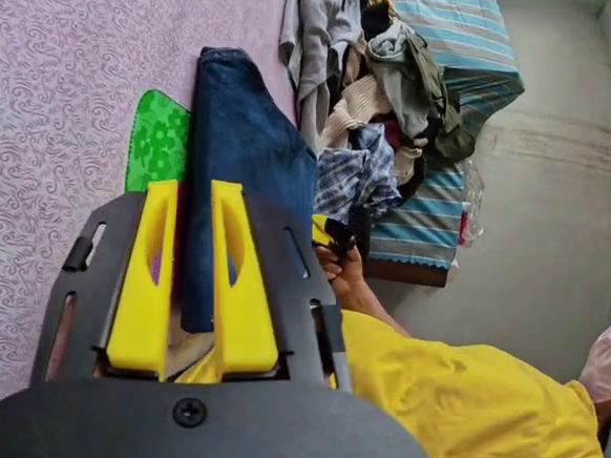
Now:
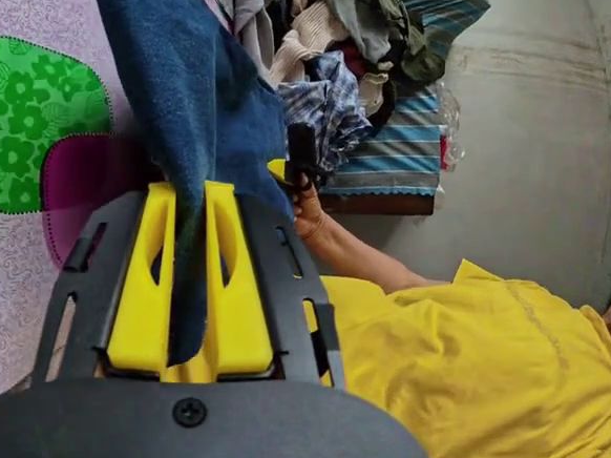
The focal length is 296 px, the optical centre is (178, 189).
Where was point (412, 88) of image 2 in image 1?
[442, 164]
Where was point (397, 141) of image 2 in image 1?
[421, 213]
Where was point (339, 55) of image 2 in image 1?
[381, 127]
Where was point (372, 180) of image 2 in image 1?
[392, 247]
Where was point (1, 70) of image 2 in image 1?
[151, 118]
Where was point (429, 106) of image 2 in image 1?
[456, 183]
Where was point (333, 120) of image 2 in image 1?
[367, 187]
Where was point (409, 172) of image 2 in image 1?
[428, 244]
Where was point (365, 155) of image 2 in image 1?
[390, 223]
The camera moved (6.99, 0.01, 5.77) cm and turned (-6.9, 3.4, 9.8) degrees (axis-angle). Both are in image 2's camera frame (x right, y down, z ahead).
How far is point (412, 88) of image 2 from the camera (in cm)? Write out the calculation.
In image 1: (442, 164)
Lens distortion: too large to triangulate
Depth: about 97.6 cm
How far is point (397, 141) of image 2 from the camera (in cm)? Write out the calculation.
In image 1: (421, 213)
Lens distortion: too large to triangulate
Depth: about 105.2 cm
